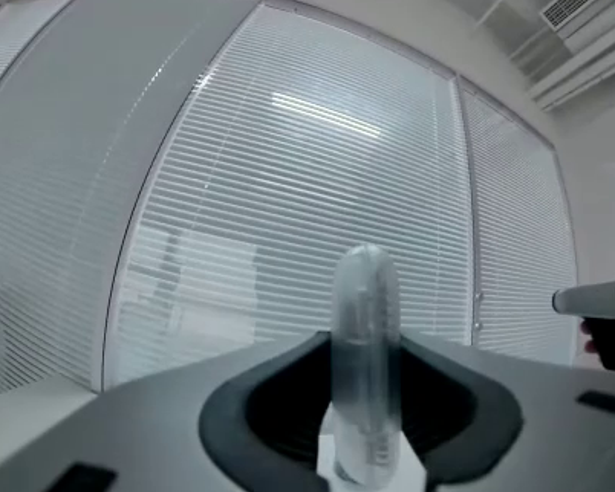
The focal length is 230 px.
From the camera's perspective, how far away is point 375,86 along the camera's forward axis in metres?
0.72

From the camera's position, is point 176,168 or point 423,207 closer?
point 176,168

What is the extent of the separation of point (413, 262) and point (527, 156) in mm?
1071

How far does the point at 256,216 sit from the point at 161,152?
31.2 centimetres

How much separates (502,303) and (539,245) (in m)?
0.45

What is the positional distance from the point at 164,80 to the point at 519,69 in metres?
2.35

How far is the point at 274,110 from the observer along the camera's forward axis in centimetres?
62.8

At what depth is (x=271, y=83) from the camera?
638 mm

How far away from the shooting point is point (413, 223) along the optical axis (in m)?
0.67

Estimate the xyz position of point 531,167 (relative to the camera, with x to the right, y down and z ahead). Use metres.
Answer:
(1.237, -0.427, 0.869)

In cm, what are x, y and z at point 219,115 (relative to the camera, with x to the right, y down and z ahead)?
(-26.2, -36.2, 59.3)

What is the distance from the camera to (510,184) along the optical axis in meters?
0.80

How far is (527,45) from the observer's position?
917 mm

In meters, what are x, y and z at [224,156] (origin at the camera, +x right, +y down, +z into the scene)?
(-0.226, -0.231, 0.583)

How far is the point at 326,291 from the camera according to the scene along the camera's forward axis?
1.927 feet

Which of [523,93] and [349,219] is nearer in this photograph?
[349,219]

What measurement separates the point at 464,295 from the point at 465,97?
96.3cm

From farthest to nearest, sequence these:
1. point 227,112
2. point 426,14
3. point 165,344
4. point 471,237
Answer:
1. point 426,14
2. point 471,237
3. point 227,112
4. point 165,344

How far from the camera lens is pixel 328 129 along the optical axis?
65.5 cm

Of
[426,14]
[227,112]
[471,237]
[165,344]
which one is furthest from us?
[426,14]

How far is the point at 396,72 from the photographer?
755mm

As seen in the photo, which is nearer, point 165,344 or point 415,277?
point 165,344

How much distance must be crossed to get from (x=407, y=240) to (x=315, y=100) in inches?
21.26
